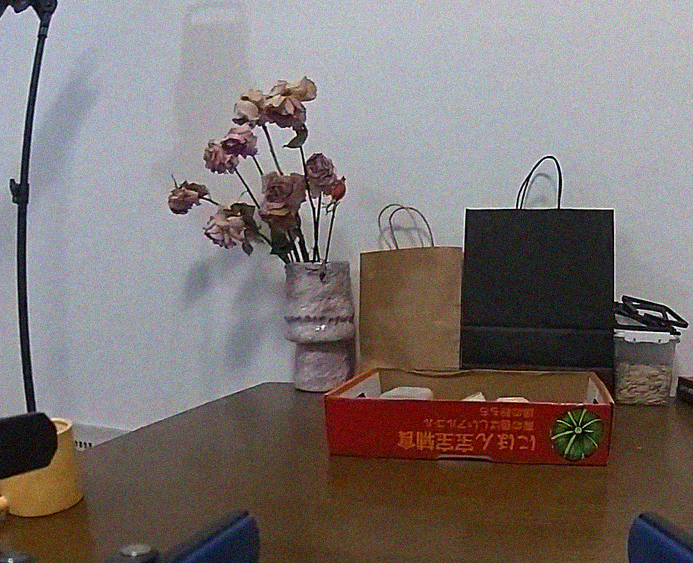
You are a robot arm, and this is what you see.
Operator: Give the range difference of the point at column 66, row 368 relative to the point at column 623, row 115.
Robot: 550 millimetres
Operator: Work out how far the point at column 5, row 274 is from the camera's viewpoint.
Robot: 1598 millimetres
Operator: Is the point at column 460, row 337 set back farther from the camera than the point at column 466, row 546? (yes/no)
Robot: yes
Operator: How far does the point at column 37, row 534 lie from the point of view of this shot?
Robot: 431 millimetres
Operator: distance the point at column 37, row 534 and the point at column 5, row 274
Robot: 1446 millimetres
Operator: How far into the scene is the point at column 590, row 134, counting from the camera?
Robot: 956 millimetres
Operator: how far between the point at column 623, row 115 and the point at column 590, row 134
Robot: 76 millimetres
